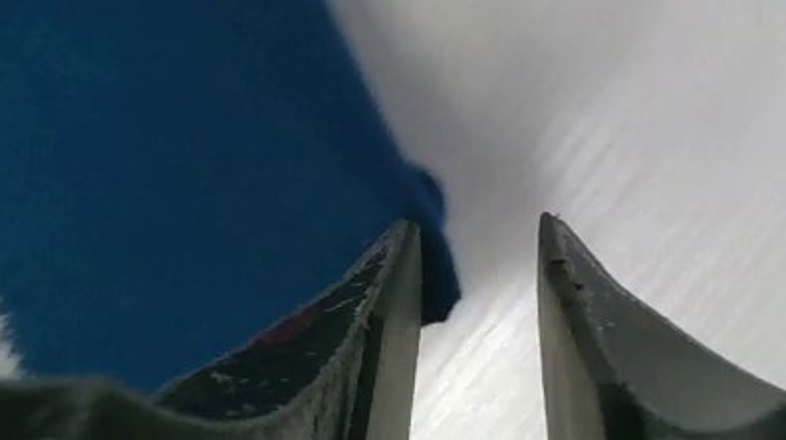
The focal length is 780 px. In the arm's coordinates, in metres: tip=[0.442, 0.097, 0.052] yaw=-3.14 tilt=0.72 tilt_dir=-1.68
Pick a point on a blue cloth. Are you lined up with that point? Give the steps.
Blue cloth: pixel (124, 106)
Going straight down, the gripper lands at: (470, 199)
Gap right in the image ≈ -0.067 m
Gap up in the image ≈ 0.025 m
Image right, in the arm's axes = (cos(yaw), sin(yaw)) = (cos(-3.14), sin(-3.14)) = (-1.000, -0.002)
Image up, in the arm's axes = (-sin(yaw), cos(yaw)) = (0.002, -1.000)
Move = gap right × image right + gap up × image up = -0.067 × (-1.000, -0.002) + 0.025 × (0.002, -1.000) = (0.067, -0.025) m
New position = tip + move = (0.442, 0.097) + (0.067, -0.025) = (0.509, 0.072) m
Length of the move = √(0.067² + (-0.025)²) = 0.072 m
Lined up (within 0.02 m)? 0.072 ≥ 0.02, so no
